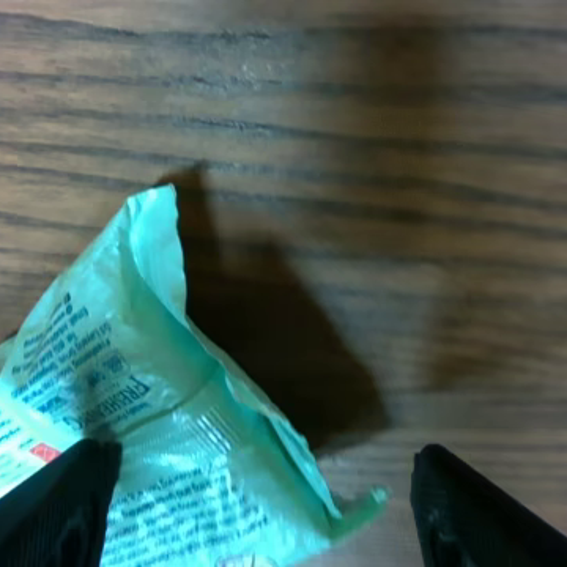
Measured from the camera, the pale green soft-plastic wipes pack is 0.088 m away.
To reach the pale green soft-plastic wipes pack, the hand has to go left.
